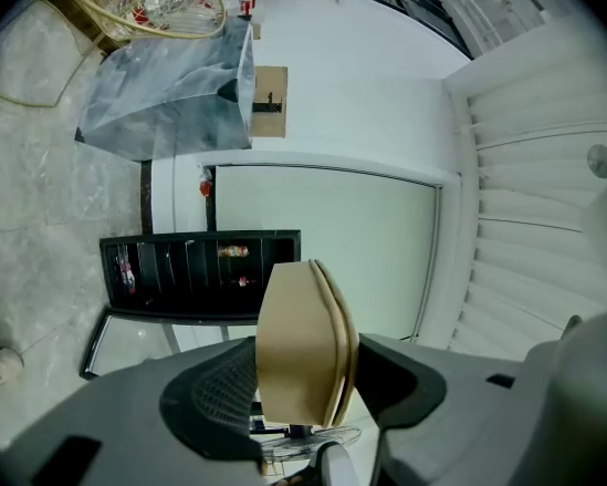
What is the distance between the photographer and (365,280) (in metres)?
1.52

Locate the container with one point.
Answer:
(302, 344)

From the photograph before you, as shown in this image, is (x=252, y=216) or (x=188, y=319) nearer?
(x=188, y=319)

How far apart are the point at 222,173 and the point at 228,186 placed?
0.12 m

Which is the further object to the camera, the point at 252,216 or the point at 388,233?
the point at 388,233

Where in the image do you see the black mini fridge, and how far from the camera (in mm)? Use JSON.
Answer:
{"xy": [200, 276], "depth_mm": 944}

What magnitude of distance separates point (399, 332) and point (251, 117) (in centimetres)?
255.0

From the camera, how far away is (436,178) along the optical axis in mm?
1313

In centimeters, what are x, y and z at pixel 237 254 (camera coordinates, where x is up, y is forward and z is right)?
(-5.9, 89.3, -37.1)

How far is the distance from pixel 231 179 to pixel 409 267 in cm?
188.2

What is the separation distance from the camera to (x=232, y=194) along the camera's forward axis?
122.0 centimetres

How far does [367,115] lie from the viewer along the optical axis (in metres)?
1.10

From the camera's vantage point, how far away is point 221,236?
663mm

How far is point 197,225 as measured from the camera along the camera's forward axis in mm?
1156

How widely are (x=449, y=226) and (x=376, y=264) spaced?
0.94m

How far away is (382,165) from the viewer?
3.959ft

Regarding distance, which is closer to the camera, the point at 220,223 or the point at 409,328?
the point at 220,223

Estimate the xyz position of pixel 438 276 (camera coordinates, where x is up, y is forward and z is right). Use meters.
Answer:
(-0.352, 1.567, 1.527)

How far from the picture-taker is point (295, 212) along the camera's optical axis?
1327 mm
